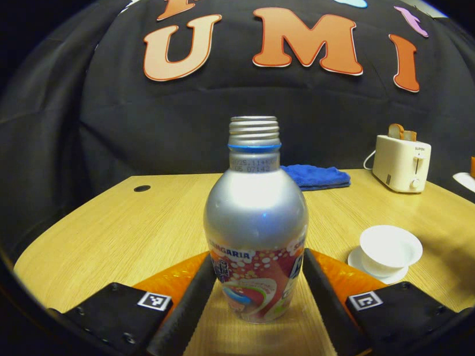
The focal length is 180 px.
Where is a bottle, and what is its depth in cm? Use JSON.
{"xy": [255, 226], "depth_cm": 9.0}
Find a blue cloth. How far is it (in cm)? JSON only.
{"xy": [316, 176], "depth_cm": 55.8}
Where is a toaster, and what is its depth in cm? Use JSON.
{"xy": [400, 162], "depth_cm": 44.7}
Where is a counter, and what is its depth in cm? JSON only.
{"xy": [129, 231], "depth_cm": 30.7}
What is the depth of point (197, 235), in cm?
32.1
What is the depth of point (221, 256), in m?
0.10
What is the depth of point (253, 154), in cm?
9.7
